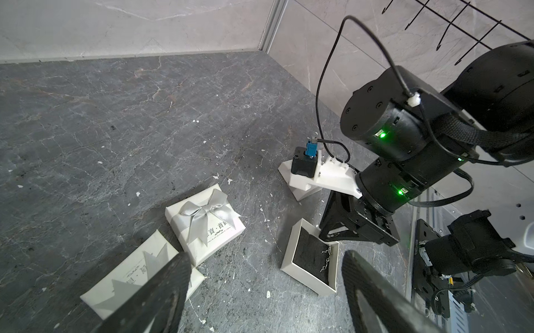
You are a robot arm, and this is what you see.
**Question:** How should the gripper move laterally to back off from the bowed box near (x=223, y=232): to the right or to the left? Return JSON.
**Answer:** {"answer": "right"}

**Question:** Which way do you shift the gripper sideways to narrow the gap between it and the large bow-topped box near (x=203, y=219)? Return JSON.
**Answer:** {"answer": "left"}

